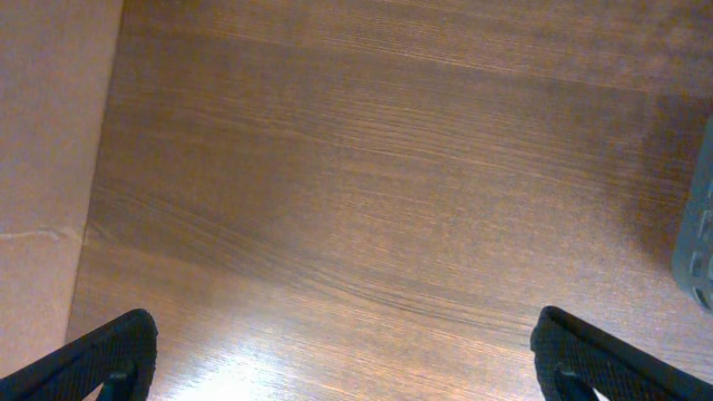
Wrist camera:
more distant of point (106, 311) / point (125, 384)	point (106, 311)
point (78, 287) observed depth	47.7 cm
lens-to-point (477, 216) distance	37.9 cm
depth at point (406, 143)	39.5 cm
point (293, 242) depth value	41.9 cm
3D dist point (477, 216) to point (293, 242)	20.6 cm
